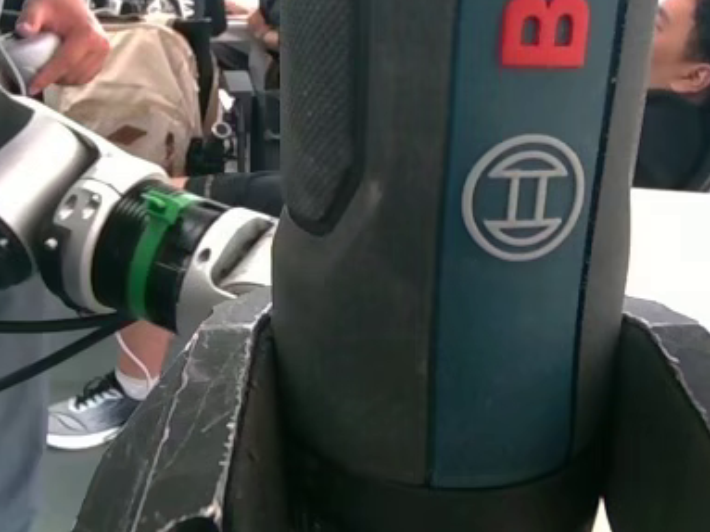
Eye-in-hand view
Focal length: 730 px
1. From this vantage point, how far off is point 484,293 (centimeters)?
Looks like 6.5 centimetres.
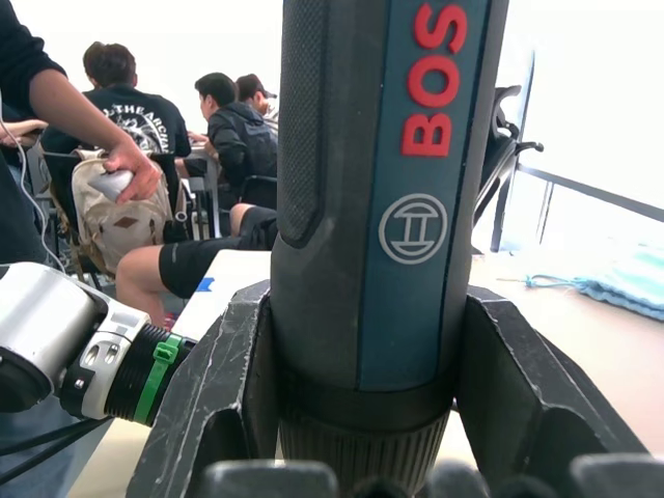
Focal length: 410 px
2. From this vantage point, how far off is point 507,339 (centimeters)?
Looks like 6.6 centimetres.
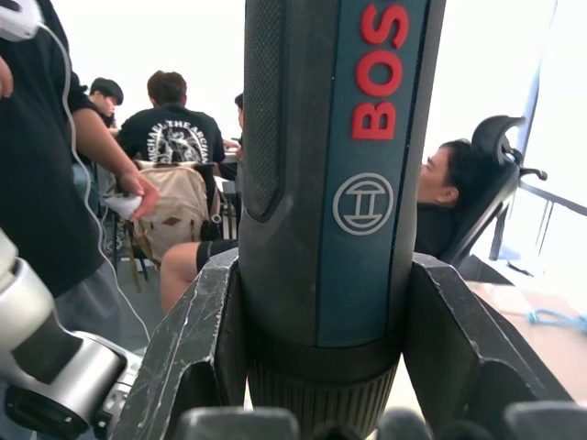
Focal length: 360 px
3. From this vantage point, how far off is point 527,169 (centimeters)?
Looks like 103.3 centimetres.
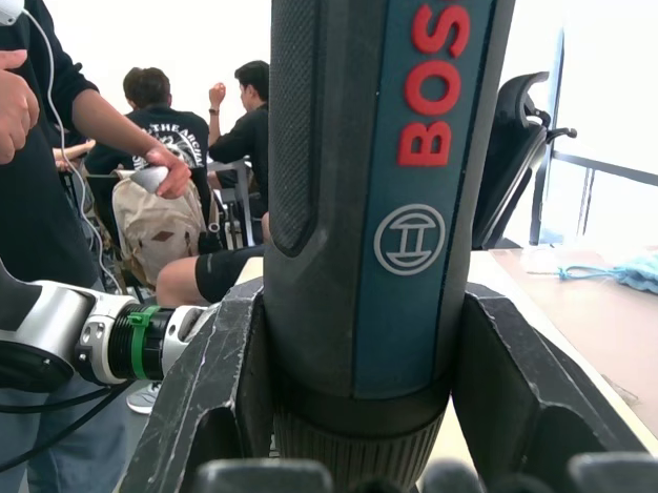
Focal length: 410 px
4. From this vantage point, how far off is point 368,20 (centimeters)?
Looks like 5.3 centimetres.
